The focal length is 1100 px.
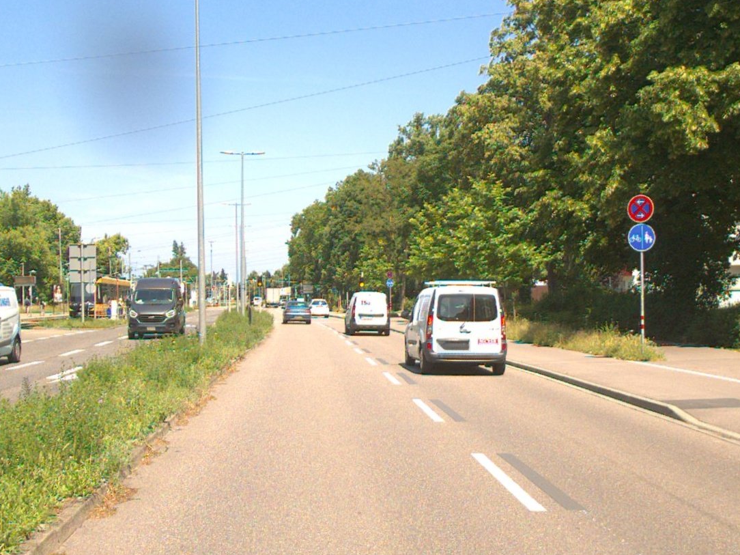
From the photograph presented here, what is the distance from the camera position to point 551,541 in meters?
6.99

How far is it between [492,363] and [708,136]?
1201cm

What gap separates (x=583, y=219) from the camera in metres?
43.4

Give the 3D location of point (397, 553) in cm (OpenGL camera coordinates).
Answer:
(17, -158, -659)

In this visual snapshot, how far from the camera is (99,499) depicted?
7857mm

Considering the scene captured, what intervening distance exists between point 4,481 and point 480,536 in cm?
299

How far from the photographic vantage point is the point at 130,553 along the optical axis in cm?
651

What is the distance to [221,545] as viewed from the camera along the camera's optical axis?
6748 millimetres

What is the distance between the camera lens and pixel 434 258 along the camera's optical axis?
59.5m

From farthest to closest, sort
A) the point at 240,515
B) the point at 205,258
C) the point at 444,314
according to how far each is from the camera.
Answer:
the point at 205,258 > the point at 444,314 > the point at 240,515

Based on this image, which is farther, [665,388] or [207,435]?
[665,388]

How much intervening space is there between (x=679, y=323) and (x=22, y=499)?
99.4 feet

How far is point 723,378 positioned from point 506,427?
728cm

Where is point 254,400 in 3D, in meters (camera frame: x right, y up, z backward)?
(-1.73, -1.75, -16.37)

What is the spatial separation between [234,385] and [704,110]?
768 inches

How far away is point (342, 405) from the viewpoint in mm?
15663

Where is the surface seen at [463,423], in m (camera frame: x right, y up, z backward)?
(1.17, -1.74, -13.81)

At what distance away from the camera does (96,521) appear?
24.4 ft

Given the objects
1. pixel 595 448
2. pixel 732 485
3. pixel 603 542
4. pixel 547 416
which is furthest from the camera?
pixel 547 416

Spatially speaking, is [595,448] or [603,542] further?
[595,448]

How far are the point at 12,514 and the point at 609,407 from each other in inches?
430

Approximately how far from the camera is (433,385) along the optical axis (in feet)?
63.8
